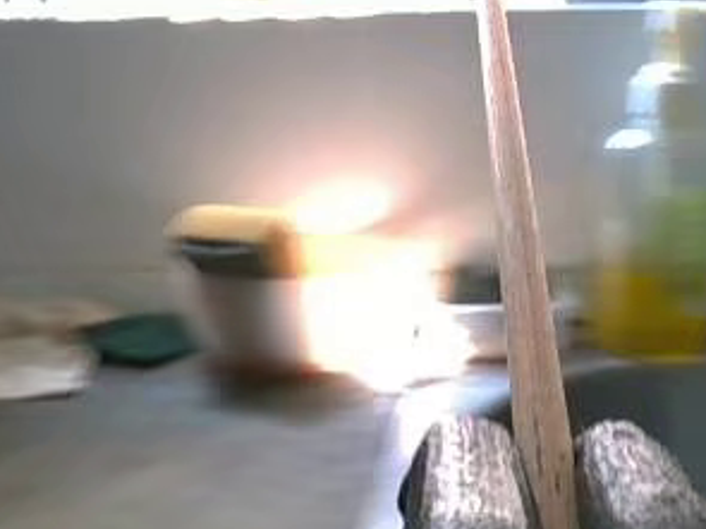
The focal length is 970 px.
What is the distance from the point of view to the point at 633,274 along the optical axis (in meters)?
0.538

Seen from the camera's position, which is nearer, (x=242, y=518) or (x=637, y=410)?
(x=242, y=518)

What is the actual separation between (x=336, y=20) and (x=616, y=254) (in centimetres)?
22.3

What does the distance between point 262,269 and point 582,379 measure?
185 mm

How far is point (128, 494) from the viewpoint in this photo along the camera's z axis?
1.297 ft

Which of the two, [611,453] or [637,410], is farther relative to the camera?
[637,410]

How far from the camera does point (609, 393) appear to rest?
0.532 m

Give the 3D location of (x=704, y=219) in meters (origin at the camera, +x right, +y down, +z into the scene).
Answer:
(0.194, -0.025, 0.526)

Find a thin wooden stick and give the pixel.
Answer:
[520,314]

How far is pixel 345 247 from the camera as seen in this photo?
63.5 cm

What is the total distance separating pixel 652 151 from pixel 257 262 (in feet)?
0.727

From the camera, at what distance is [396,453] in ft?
1.390

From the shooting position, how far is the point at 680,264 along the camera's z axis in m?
0.527

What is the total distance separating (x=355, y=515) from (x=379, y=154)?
307 millimetres

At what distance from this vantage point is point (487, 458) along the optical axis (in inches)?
3.32

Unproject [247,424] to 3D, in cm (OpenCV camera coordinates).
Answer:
(-5.0, 7.8, 46.9)

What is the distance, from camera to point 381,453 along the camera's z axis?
0.425 m
